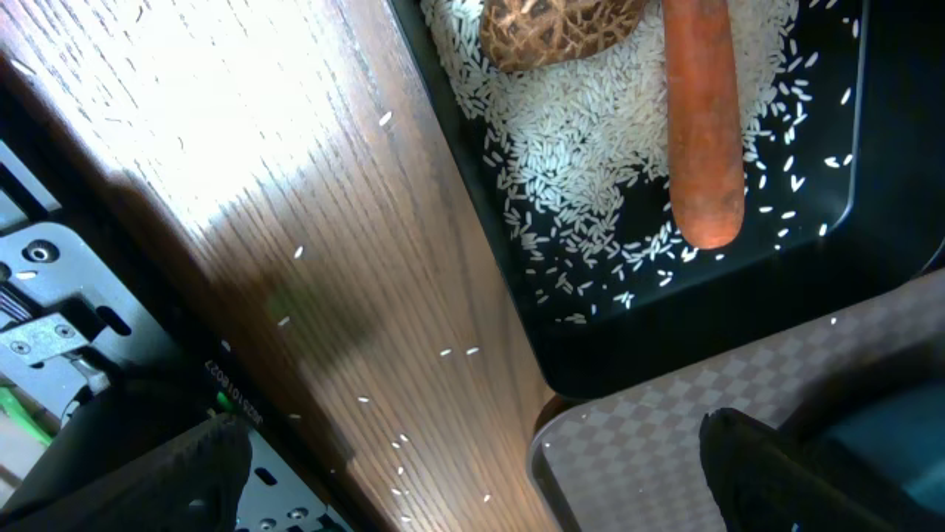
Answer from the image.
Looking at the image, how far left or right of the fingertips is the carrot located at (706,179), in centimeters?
Something like 9.2 cm to the right.

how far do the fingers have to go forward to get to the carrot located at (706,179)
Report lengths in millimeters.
Close to 114 mm.

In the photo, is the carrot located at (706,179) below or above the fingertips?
The carrot located at (706,179) appears above the fingertips in the photo.

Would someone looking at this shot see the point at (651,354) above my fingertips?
Yes.

